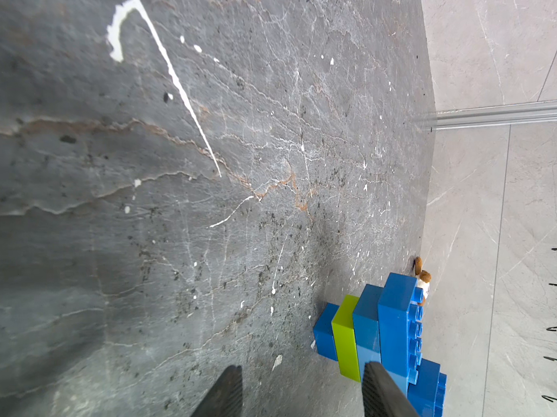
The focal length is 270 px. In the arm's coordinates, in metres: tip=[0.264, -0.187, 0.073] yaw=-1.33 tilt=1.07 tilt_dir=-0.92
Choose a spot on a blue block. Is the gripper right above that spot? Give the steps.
Blue block: at (386, 328)
Spot straight below the gripper: (192, 337)
Offset right in the picture ≈ 0.104 m
Offset up in the picture ≈ -0.022 m, ignoring height (the point only appears above the landing spot because of the viewpoint)
Picture right, in the arm's axes = (cos(yaw), sin(yaw)) = (cos(-1.33), sin(-1.33)) = (0.238, -0.971)
Picture up, in the arm's axes = (-sin(yaw), cos(yaw)) = (0.971, 0.238)
Move = offset right · picture right + offset up · picture up = 0.104 · (0.238, -0.971) + (-0.022) · (0.971, 0.238) = (0.003, -0.106) m
Goal = tip + move = (0.264, -0.187) + (0.003, -0.106) = (0.267, -0.293) m
Distance to move = √(0.003² + (-0.106)²) = 0.106 m
Lined up (within 0.02 m)? 0.106 ≥ 0.02, so no
